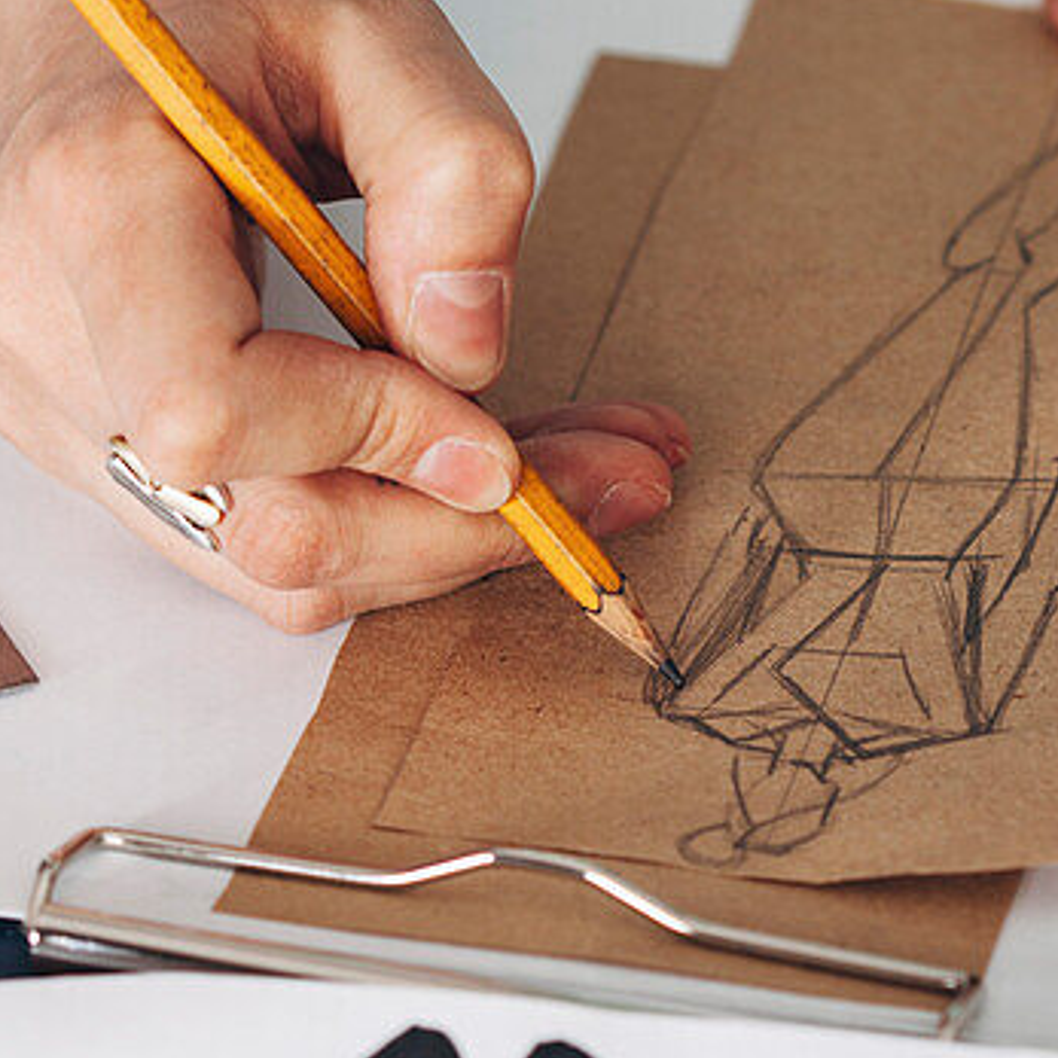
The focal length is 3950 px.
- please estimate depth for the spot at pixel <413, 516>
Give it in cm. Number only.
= 47.3
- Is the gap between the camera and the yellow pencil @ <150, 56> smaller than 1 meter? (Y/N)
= Y.
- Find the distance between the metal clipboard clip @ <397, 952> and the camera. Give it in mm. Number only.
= 453
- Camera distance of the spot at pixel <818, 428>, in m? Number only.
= 0.508
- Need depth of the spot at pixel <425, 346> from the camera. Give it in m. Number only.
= 0.469
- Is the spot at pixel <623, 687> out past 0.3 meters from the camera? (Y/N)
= Y.
